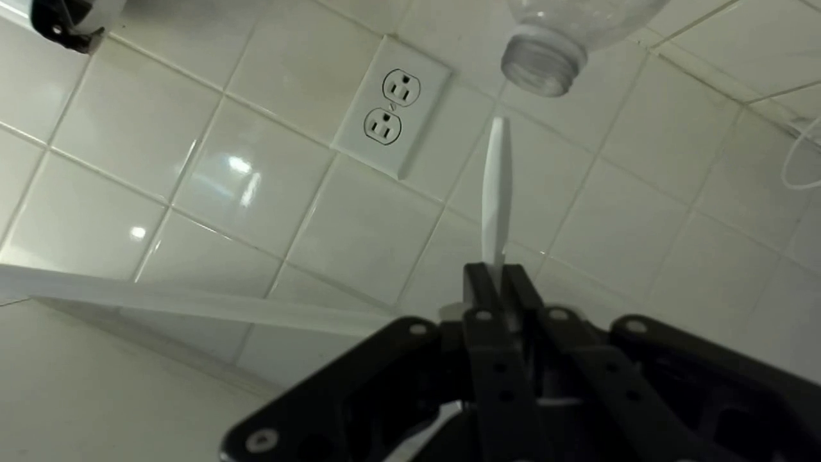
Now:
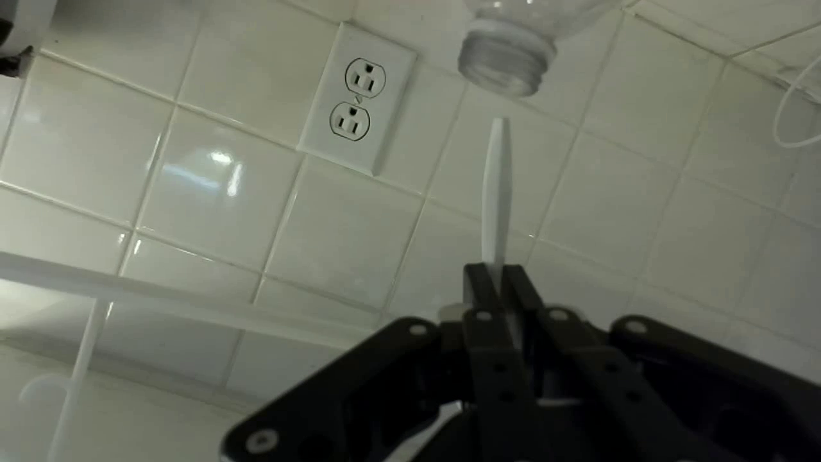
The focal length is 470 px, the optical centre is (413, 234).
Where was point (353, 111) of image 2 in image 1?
[386, 117]
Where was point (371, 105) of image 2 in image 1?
[404, 113]
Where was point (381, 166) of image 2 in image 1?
[407, 171]
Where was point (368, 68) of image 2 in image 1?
[405, 79]
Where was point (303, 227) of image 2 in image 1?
[327, 220]
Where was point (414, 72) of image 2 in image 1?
[447, 87]
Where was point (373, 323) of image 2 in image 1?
[383, 319]
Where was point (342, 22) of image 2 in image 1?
[386, 34]
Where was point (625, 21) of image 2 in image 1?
[648, 60]
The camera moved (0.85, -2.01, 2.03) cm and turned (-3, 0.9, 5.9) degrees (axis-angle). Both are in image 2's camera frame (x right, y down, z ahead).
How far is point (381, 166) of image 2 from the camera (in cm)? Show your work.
In image 1: (407, 171)
Lens distortion: small
With the camera's turn undone = (407, 171) rotated by (3, -0.9, -5.9) degrees = (392, 147)
Disparity in y = 147 - 166 = -19 px
Pixels from centre = 147 - 234 = -87 px
Depth = (focal length × move down - pixels from centre × move ahead) / disparity = (470 × (-2.01) - (-87) × 2.03) / (-19) = (-944.7 - (-176.61)) / (-19) = -768.09 / (-19) = 40.4 cm
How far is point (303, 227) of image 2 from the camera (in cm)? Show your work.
In image 1: (327, 220)
Lens distortion: small
With the camera's turn undone = (327, 220) rotated by (3, -0.9, -5.9) degrees = (317, 205)
Disparity in y = 205 - 227 = -22 px
Pixels from centre = 205 - 234 = -29 px
Depth = (focal length × move down - pixels from centre × move ahead) / disparity = (470 × (-2.01) - (-29) × 2.03) / (-22) = (-944.7 - (-58.87)) / (-22) = -885.83 / (-22) = 40.3 cm
